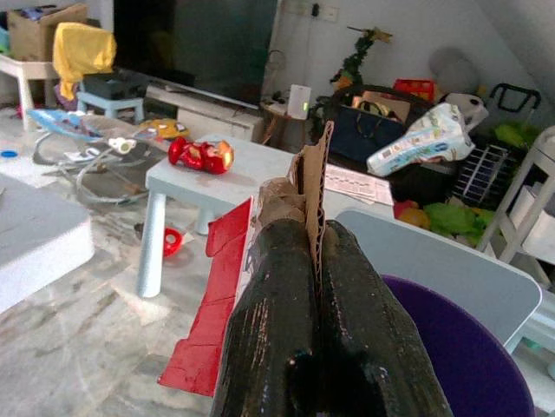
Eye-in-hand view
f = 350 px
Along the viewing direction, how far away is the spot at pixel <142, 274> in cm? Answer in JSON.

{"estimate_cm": 111.4}

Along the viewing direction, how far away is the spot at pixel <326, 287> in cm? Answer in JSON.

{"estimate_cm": 6.6}

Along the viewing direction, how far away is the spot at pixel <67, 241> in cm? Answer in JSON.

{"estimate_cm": 29.6}

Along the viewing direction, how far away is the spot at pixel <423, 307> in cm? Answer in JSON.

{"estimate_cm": 55.8}

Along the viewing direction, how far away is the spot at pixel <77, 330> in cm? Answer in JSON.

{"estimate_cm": 101.7}

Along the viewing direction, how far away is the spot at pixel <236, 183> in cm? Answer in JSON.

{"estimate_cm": 102.3}

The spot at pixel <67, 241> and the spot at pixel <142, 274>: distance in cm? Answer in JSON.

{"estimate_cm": 87.4}

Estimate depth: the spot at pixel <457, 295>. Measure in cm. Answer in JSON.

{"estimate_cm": 62.5}

